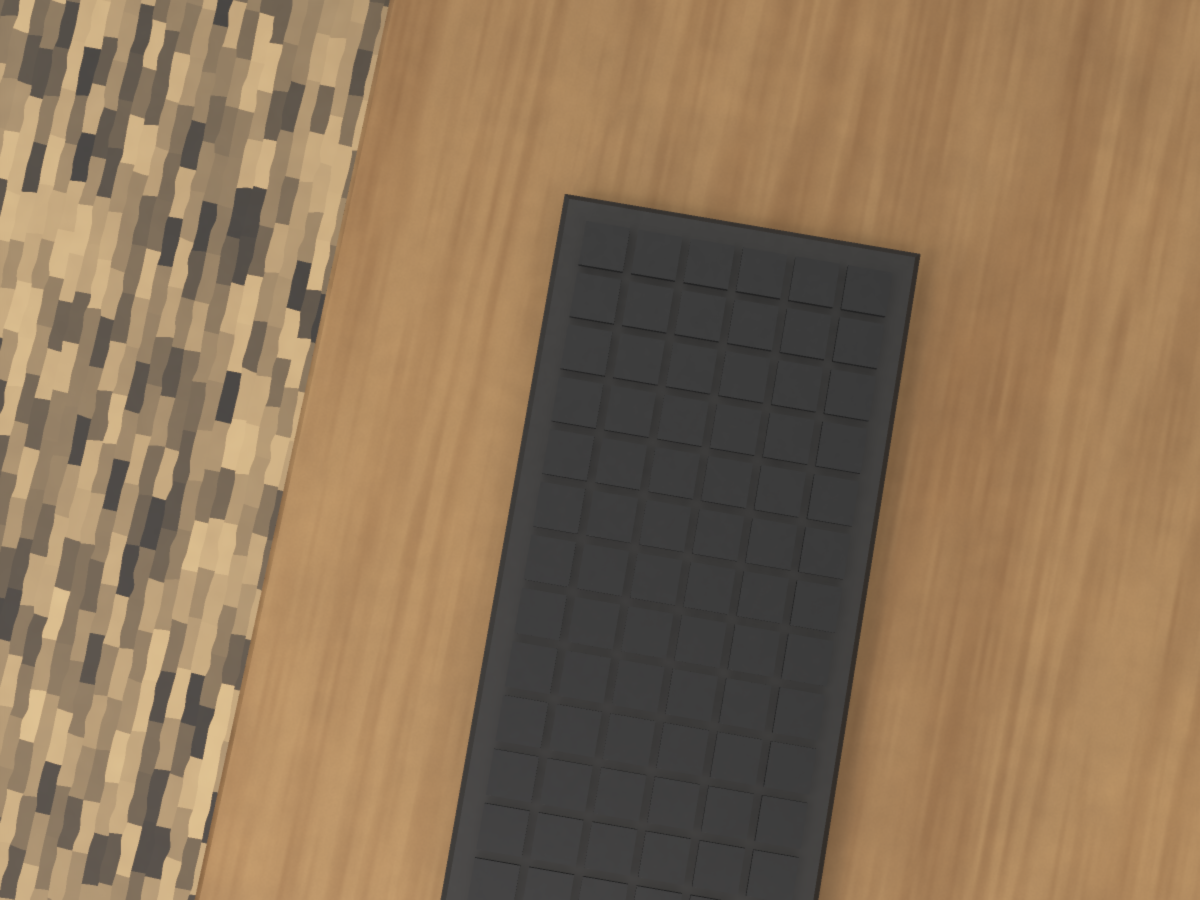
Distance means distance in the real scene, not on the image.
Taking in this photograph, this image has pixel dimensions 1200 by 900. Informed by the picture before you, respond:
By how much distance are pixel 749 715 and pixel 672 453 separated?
0.10 meters

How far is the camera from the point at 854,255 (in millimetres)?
739

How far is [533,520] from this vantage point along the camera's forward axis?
729 millimetres

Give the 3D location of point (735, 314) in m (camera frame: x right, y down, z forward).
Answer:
(0.048, -0.048, 0.734)

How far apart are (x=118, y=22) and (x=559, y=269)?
1.07 m

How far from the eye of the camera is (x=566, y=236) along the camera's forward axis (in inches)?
29.11

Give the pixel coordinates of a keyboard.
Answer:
(683, 563)

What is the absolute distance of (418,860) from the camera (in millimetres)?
731

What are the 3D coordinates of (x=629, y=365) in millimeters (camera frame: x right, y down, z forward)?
(10, -30, 732)

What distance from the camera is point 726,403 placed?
0.73 meters

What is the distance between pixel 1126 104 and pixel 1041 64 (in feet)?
0.11

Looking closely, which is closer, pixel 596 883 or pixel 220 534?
pixel 596 883

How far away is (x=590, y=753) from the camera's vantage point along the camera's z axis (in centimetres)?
71.8

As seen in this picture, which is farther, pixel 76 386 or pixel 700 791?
pixel 76 386

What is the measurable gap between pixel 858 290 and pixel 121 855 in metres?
1.08

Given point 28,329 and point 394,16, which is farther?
point 28,329

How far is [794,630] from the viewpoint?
2.381 ft

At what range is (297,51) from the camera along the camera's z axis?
169.6 centimetres
